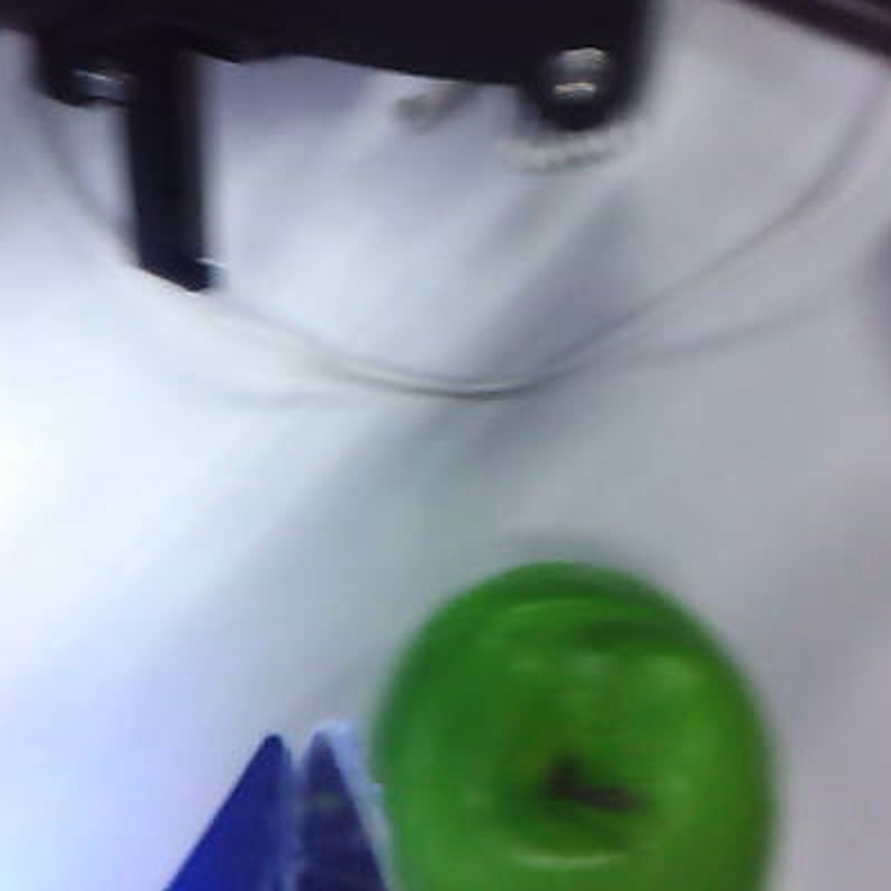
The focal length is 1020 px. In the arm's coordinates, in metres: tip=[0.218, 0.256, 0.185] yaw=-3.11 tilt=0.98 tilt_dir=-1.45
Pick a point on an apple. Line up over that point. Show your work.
Apple: pixel (568, 739)
Where the gripper would land: (415, 780)
Error right in the picture ≈ 0.027 m
Error up in the picture ≈ 0.007 m
Picture right, in the arm's axes = (cos(yaw), sin(yaw)) = (cos(-3.11), sin(-3.11)) = (-1.000, -0.032)
Picture up, in the arm's axes = (-sin(yaw), cos(yaw)) = (0.032, -1.000)
Move = error right × picture right + error up × picture up = 0.027 × (-1.000, -0.032) + 0.007 × (0.032, -1.000) = (-0.027, -0.008) m
New position = tip + move = (0.218, 0.256) + (-0.027, -0.008) = (0.191, 0.248) m
Length of the move = √((-0.027)² + (-0.008)²) = 0.028 m
Already lined up (within 0.02 m)? 0.028 ≥ 0.02, so no
